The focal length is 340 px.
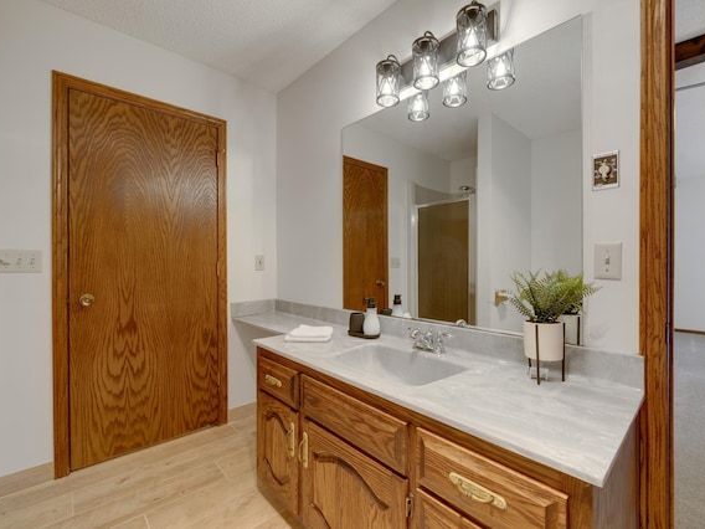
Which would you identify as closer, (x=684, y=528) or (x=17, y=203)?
(x=684, y=528)

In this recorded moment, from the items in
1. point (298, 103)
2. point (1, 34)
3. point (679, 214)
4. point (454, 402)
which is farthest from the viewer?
point (679, 214)

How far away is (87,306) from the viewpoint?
1.92 metres

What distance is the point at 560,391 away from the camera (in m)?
0.98

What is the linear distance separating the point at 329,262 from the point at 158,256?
107cm

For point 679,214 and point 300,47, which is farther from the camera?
point 679,214

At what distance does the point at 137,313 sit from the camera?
208 centimetres

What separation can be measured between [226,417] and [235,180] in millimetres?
1699

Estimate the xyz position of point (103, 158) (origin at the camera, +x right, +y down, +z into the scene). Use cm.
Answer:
(-142, -60, 196)

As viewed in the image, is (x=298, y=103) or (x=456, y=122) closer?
(x=456, y=122)

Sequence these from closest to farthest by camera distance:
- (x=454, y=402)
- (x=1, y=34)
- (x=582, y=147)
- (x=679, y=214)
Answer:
(x=454, y=402)
(x=582, y=147)
(x=1, y=34)
(x=679, y=214)

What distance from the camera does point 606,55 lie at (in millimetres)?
1065

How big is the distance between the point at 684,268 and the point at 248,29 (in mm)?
6711

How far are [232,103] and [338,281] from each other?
1517mm

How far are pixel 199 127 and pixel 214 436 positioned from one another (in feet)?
6.82

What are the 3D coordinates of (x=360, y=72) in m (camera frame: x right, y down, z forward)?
(0.05, -1.13, 1.97)

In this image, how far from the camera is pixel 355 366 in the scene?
142 cm

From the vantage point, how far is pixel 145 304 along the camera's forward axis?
211cm

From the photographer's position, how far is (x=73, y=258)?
6.16 feet

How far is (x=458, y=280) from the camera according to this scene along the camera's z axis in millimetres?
1537

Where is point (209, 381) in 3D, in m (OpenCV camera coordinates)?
(-0.99, 0.81, 2.36)

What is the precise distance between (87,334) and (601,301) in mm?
2458

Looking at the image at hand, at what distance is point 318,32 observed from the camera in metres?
1.97
